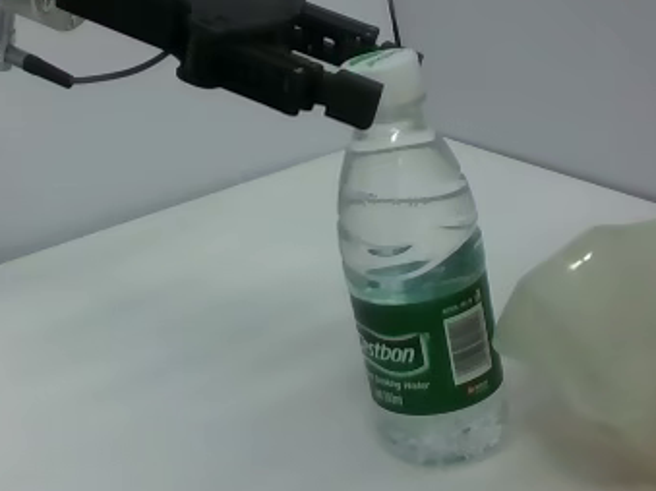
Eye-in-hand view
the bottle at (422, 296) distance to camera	47cm
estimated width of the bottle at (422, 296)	6cm
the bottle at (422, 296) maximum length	18cm
